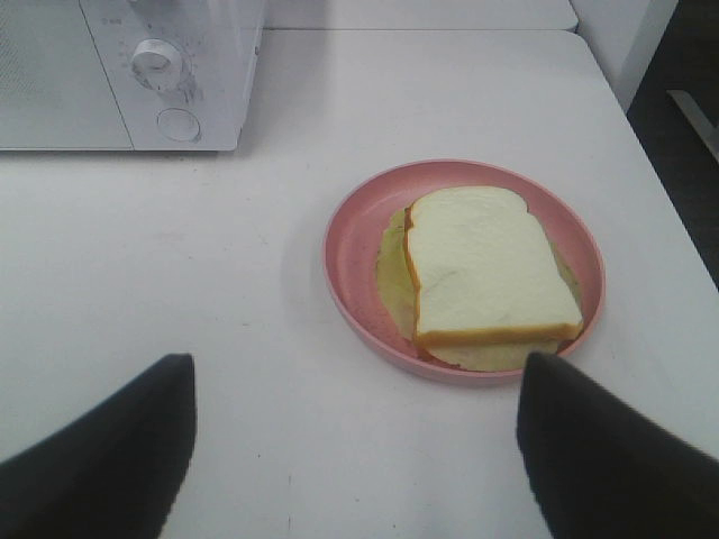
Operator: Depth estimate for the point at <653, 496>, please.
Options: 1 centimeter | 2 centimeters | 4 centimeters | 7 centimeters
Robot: 7 centimeters
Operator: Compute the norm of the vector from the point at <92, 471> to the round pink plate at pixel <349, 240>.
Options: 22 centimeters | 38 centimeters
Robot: 38 centimeters
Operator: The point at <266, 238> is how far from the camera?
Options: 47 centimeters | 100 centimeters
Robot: 47 centimeters
